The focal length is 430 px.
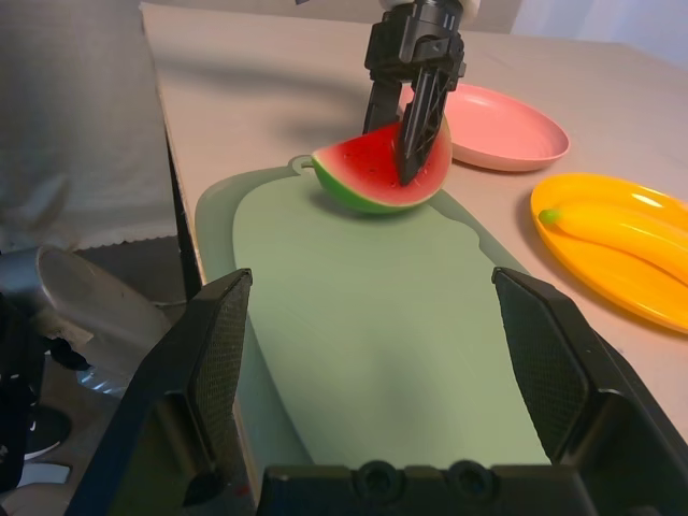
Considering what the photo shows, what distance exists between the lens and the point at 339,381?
227 mm

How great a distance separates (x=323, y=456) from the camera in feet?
0.649

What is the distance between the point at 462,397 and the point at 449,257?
0.371ft

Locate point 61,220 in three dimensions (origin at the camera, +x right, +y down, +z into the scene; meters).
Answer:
(-0.762, -0.101, 1.158)

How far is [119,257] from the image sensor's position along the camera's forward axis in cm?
124.3

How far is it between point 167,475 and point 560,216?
0.345 m

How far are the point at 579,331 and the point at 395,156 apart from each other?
0.792 ft

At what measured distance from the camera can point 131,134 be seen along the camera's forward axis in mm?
1085

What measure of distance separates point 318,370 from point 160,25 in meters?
0.583

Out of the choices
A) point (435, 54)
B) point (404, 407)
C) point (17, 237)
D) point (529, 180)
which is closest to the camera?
point (404, 407)

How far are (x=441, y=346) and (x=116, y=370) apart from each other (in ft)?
1.723

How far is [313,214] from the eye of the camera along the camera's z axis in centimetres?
32.4

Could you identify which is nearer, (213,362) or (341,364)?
(213,362)

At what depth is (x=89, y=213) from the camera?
1.178 m

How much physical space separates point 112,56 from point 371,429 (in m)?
1.057

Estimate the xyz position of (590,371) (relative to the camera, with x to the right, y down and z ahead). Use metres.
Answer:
(0.049, 0.022, 0.081)

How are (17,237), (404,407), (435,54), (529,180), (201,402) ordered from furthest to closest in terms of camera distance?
(17,237), (529,180), (435,54), (404,407), (201,402)

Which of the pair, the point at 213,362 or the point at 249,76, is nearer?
the point at 213,362

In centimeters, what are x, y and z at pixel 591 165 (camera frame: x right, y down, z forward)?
(27.3, -10.0, 45.2)

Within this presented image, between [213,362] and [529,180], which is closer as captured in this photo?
[213,362]

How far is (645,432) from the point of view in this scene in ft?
0.235

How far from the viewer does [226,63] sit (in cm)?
52.6

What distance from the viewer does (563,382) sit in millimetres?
88
